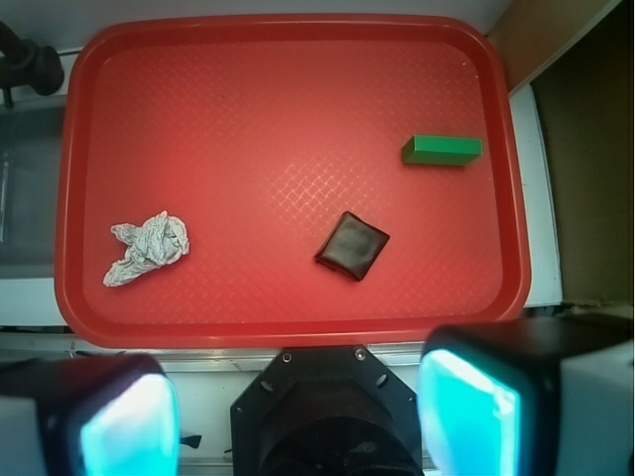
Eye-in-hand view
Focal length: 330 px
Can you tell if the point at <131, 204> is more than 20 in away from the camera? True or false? False.
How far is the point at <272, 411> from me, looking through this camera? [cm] 25.2 cm or so.
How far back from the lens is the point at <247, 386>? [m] Looks like 0.268 m.
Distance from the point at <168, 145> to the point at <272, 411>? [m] Roughly 0.243 m in a straight line.
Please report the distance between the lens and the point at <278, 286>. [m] I'd say 0.283 m.
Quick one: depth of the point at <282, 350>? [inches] Close to 10.7 in.
